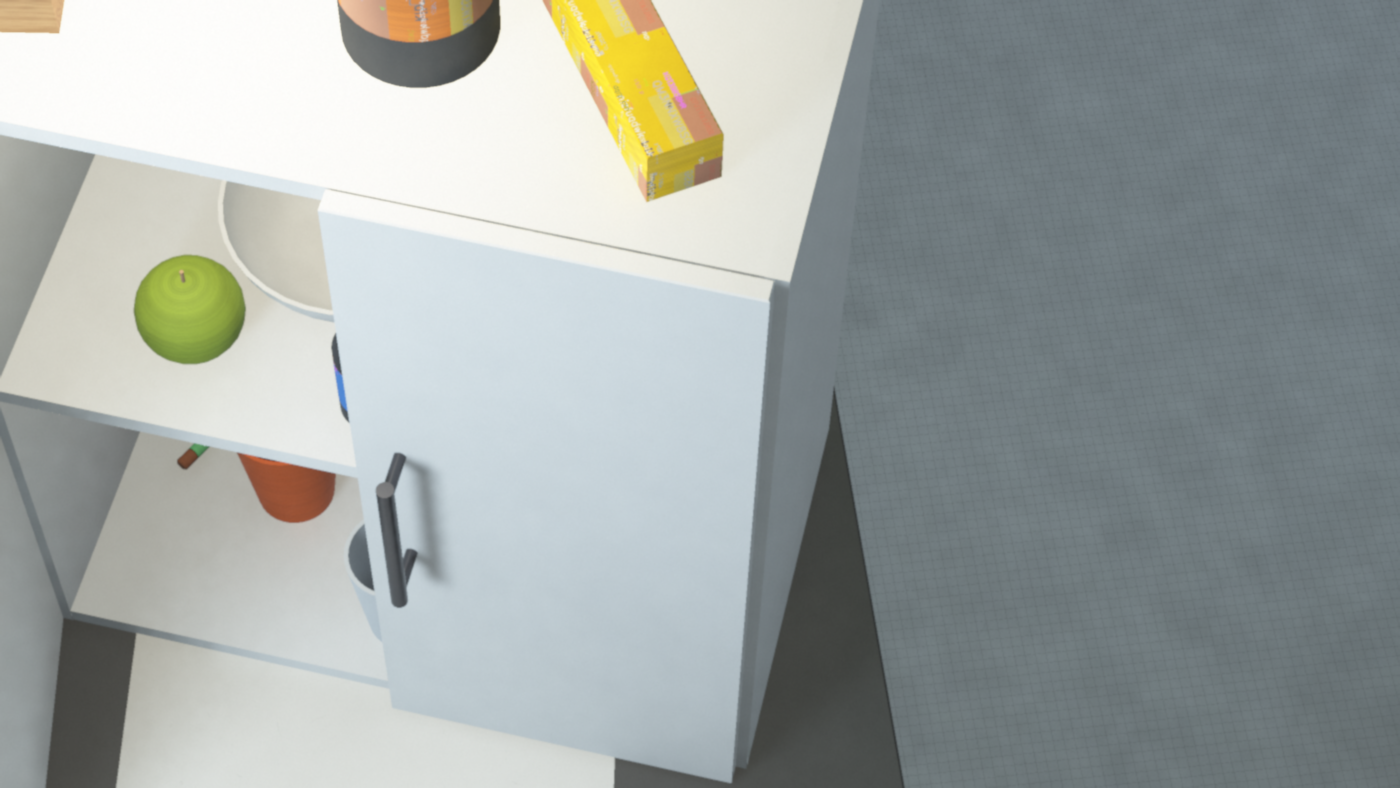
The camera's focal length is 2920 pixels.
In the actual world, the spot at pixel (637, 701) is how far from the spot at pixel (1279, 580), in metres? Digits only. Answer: 1.41
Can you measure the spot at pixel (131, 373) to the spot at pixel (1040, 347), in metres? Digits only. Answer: 1.68
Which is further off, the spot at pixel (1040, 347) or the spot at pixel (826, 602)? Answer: spot at pixel (1040, 347)
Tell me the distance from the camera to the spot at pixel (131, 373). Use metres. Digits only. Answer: 1.82
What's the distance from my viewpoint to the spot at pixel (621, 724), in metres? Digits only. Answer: 1.98
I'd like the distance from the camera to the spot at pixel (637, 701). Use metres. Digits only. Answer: 1.94
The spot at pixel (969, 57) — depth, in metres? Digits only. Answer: 3.56
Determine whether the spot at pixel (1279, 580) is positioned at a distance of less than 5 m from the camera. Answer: yes
